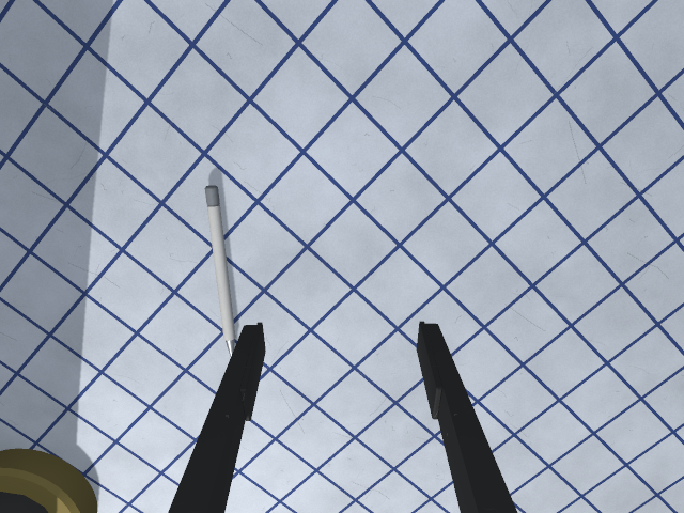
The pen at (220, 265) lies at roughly 24 cm from the camera.
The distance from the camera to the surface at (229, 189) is 24 cm.
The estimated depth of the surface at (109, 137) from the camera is 23 cm.
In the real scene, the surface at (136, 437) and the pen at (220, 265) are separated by 14 cm, point to point.
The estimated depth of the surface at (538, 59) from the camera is 22 cm.
